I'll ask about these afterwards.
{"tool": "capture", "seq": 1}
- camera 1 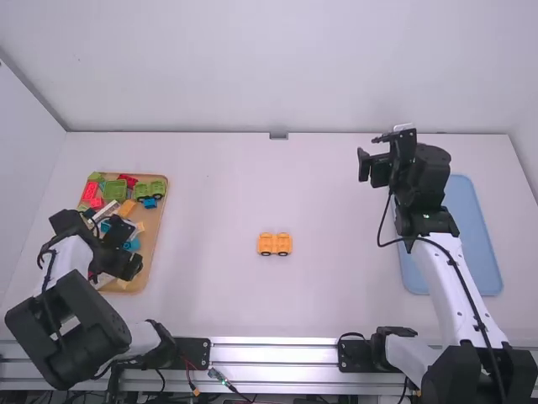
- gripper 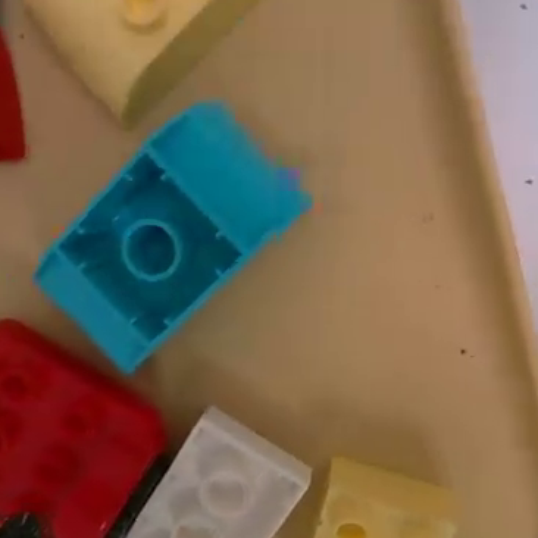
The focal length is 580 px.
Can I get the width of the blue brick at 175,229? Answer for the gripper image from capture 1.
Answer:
32 mm.
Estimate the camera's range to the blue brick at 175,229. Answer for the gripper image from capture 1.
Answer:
126 mm.
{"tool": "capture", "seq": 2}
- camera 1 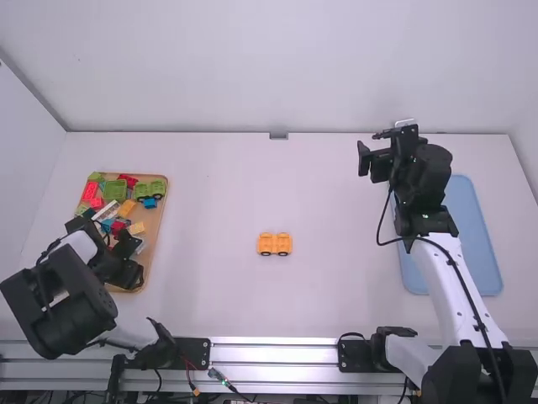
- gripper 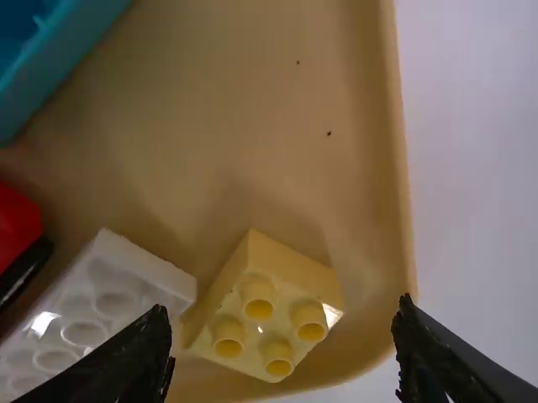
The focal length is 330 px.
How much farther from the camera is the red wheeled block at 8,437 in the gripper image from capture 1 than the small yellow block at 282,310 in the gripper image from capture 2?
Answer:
46 mm.
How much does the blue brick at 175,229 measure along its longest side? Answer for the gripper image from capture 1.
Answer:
58 mm.
